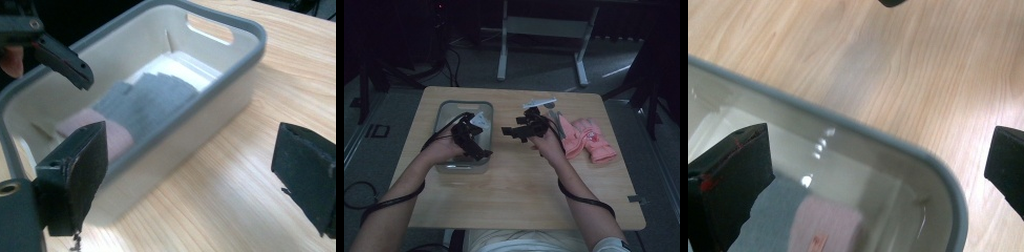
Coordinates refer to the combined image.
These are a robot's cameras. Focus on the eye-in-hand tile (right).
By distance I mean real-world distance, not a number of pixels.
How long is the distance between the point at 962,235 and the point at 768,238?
0.159 metres

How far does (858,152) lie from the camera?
20.3cm

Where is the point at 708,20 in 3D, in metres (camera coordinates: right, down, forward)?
(-0.201, -0.144, 0.310)

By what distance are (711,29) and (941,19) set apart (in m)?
0.296

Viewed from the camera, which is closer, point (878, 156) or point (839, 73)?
point (878, 156)

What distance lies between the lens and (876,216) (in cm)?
20.0

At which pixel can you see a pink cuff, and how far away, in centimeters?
[825,229], 15.9 centimeters

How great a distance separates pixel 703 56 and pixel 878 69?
0.224 m

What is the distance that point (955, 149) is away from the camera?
0.214m

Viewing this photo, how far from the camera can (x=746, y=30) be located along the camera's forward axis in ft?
0.970

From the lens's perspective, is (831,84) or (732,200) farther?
(831,84)

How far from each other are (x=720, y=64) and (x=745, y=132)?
9.99 inches

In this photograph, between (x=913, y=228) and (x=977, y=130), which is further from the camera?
(x=977, y=130)

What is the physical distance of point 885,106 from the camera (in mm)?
237

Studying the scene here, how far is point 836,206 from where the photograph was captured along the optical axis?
16.6 cm

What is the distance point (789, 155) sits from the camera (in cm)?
22.7

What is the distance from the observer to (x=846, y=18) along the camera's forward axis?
0.282 meters

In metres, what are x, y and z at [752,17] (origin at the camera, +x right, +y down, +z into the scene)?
(-0.137, -0.145, 0.302)
